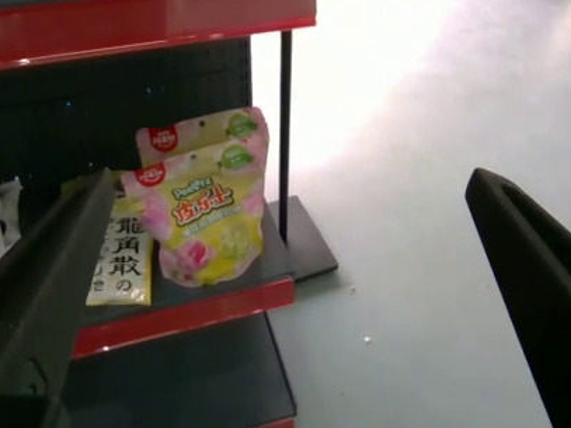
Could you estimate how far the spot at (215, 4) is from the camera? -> I'd say 34 centimeters.
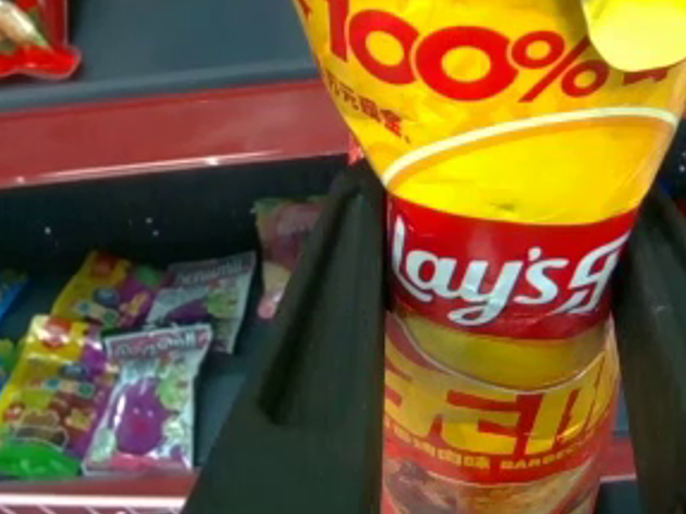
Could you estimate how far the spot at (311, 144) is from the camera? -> I'd say 41 centimeters.
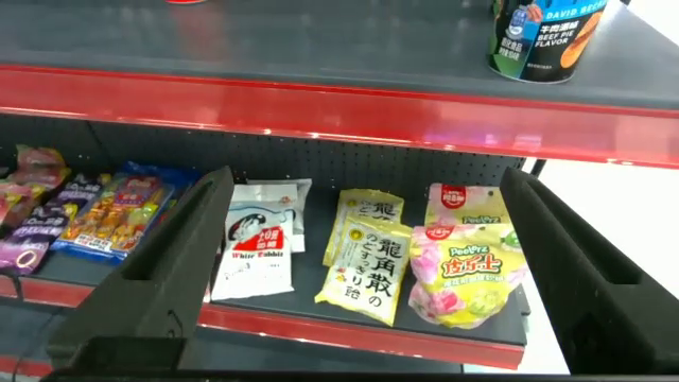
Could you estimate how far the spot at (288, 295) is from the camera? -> I'd say 59 centimeters.
